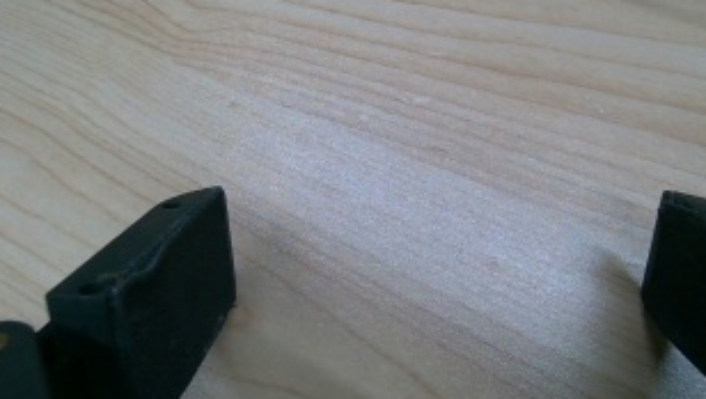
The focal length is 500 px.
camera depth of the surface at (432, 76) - 12.3 centimetres
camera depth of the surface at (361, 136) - 11.7 centimetres
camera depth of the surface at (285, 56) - 13.0 centimetres
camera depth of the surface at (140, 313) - 6.6 centimetres
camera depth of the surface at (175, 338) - 7.4 centimetres
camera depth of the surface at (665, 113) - 11.3 centimetres
